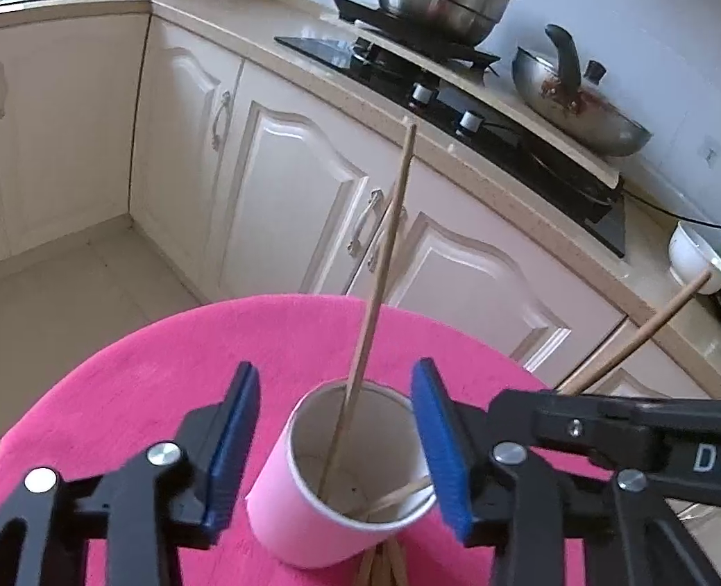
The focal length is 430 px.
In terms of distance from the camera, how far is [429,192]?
0.62 metres

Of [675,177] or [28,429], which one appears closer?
[28,429]

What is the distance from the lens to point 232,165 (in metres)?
0.86

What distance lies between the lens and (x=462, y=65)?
79.5 centimetres

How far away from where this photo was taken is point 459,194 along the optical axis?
0.60 metres

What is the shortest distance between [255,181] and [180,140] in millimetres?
285

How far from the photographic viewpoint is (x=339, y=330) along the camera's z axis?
1.235ft

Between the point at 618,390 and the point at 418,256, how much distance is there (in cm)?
39.4

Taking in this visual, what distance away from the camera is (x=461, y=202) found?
0.60 meters

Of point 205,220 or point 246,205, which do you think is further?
point 205,220

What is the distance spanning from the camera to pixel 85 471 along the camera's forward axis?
208mm

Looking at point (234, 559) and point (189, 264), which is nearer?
point (234, 559)

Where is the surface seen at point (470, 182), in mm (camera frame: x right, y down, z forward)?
(157, -154, 575)

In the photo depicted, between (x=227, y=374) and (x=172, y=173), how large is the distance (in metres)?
0.88

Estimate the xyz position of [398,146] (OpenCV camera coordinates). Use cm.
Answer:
(6.0, -22.0, 62.0)

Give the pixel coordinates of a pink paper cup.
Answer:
[336, 484]

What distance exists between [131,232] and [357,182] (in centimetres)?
95.1

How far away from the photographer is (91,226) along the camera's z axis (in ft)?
3.68
